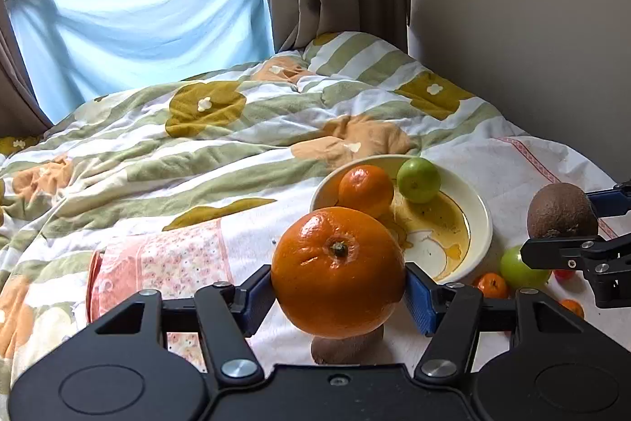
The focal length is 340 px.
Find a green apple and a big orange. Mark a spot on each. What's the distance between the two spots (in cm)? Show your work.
Green apple: at (418, 180), depth ≈ 37.3 cm
Big orange: at (339, 271), depth ≈ 11.9 cm
Difference across the image ≈ 9.9 cm
Depth difference = 37.3 - 11.9 = 25.4 cm
Straight-line distance = √(difference across the image² + depth difference²) = √(9.9² + 25.4²) = 27.3 cm
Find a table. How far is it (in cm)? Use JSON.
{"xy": [526, 169], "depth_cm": 45.2}
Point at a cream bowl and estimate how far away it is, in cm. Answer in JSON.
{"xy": [476, 228], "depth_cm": 35.0}
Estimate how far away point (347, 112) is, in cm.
89.6
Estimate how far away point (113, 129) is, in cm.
90.7
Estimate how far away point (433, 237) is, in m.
0.360
